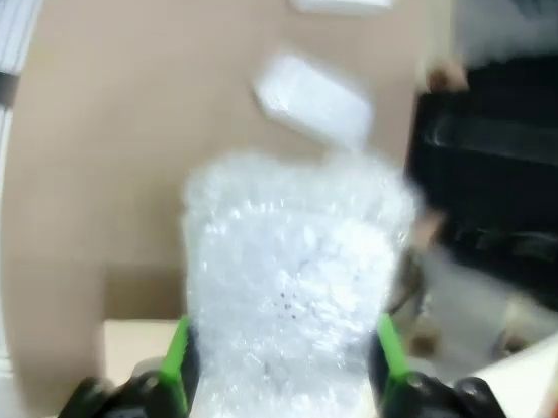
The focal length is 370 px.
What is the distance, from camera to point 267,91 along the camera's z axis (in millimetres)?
430

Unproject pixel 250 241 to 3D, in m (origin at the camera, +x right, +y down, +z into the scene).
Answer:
(-0.010, 0.012, 0.129)

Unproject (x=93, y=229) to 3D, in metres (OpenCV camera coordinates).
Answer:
(-0.230, 0.024, 0.414)

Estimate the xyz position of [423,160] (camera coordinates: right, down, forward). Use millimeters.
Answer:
(283, -98, 680)

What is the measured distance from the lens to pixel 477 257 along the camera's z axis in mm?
634

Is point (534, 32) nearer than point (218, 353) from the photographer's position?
No

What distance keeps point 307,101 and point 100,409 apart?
0.419 meters

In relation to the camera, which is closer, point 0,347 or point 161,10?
point 161,10

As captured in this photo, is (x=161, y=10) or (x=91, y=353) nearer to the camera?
(x=161, y=10)

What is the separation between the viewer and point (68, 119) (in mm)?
382

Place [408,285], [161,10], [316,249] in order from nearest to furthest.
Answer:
[316,249]
[161,10]
[408,285]

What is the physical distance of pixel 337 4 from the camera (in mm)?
484

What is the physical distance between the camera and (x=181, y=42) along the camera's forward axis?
16.59 inches

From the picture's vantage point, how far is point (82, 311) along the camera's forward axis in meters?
0.419

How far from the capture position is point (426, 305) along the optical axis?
1.894 meters

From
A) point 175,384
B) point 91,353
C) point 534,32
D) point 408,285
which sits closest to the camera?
point 175,384

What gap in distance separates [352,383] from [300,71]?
1.268 feet

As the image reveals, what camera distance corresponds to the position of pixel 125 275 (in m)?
0.439

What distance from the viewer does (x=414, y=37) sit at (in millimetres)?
563

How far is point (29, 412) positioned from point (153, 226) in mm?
355

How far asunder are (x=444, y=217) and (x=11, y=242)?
2.407 feet

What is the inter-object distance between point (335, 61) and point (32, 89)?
41.6cm

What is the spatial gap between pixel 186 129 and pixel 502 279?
0.584m
